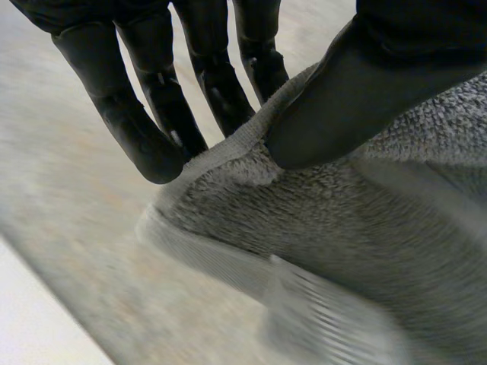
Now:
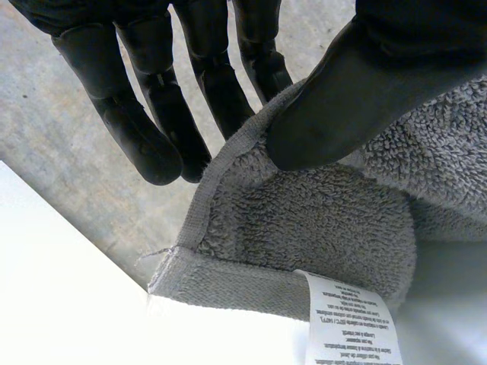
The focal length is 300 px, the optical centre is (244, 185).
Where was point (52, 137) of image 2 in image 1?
[131, 302]
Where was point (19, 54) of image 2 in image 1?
[110, 231]
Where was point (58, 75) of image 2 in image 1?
[139, 245]
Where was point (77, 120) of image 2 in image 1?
[153, 285]
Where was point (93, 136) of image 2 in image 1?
[167, 299]
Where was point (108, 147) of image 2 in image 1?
[180, 309]
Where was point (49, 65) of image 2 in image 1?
[133, 237]
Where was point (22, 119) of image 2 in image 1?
[106, 287]
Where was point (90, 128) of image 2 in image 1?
[164, 292]
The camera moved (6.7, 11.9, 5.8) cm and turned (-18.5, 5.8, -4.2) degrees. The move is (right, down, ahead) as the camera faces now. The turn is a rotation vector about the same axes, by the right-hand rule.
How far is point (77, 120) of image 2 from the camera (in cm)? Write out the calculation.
Same point in image 1: (153, 285)
Lens distortion: small
Corrected for the turn = (153, 285) rotated by (18.5, -5.8, 4.2) degrees = (120, 179)
Disparity in y = 179 - 120 = 59 px
Pixels from centre = 179 - 185 = -6 px
Depth = (focal length * move down - pixels from centre * move ahead) / disparity = (300 * 11.9 - (-6) * 5.8) / 59 = (3570 - (-34.8)) / 59 = 3604.8 / 59 = 61.1 cm
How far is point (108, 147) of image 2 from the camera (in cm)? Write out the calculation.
Same point in image 1: (180, 309)
Lens distortion: small
Corrected for the turn = (180, 309) rotated by (18.5, -5.8, 4.2) degrees = (148, 202)
Disparity in y = 202 - 147 = 55 px
Pixels from centre = 202 - 185 = 17 px
Depth = (focal length * move down - pixels from centre * move ahead) / disparity = (300 * 11.9 - 17 * 5.8) / 55 = (3570 - 98.6) / 55 = 3471.4 / 55 = 63.1 cm
